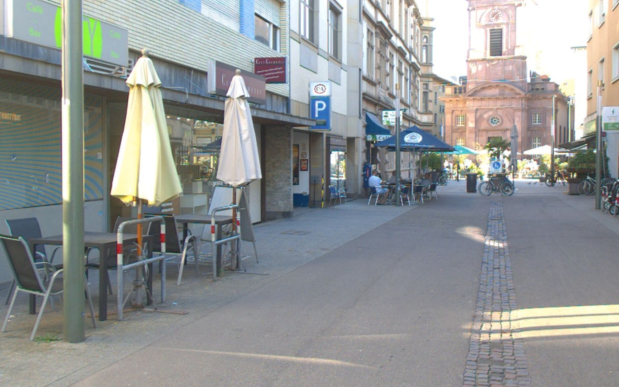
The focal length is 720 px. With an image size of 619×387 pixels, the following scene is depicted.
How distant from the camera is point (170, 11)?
1314 centimetres

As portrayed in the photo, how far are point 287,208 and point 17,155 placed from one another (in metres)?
12.2

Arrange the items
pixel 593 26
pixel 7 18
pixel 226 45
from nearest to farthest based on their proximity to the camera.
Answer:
pixel 7 18
pixel 226 45
pixel 593 26

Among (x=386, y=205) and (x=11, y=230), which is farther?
(x=386, y=205)

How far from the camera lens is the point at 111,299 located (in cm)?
837

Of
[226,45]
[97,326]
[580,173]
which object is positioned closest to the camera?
[97,326]

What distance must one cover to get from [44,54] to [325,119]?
14204mm

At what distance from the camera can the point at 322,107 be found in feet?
76.3

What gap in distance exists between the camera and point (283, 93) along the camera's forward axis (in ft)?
66.3

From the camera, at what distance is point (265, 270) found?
10.6 m

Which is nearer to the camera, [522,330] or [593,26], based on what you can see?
[522,330]

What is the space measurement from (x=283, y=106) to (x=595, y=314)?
45.2ft

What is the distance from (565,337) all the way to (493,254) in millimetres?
6963

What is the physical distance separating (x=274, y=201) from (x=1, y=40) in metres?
13.5

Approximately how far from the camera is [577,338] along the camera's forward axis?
660 centimetres

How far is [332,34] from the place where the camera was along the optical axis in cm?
2793

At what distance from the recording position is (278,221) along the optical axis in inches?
796

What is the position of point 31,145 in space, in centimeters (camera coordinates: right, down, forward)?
(-359, -59, 946)

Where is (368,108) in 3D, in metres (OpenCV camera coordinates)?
(2.86, -3.89, 34.38)

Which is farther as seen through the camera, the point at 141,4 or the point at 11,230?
the point at 141,4

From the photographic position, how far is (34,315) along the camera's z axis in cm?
752

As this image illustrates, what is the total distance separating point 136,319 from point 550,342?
404 centimetres

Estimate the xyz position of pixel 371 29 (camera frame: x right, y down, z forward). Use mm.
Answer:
(2985, -7620, 34600)
